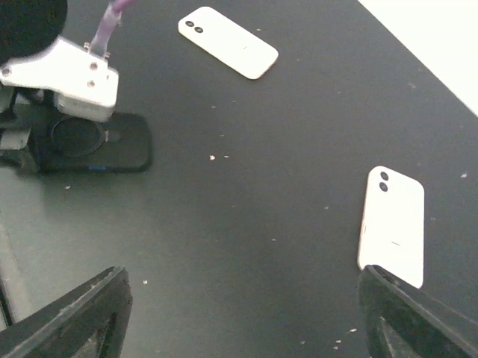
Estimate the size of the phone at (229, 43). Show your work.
True span ≈ 15.4 cm
Edges: (186, 15), (269, 68)
Span in the image = √((269 - 186)² + (68 - 15)²) = 98 px
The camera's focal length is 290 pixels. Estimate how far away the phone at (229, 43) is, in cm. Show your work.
Depth = focal length × true span / span in the image = 290 × 15.4 / 98 = 45.6 cm
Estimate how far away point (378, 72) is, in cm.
50.6
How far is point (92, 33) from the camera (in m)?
0.410
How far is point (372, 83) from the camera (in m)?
0.490
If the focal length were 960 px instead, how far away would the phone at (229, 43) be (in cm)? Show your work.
Depth = focal length × true span / span in the image = 960 × 15.4 / 98 = 150.9 cm
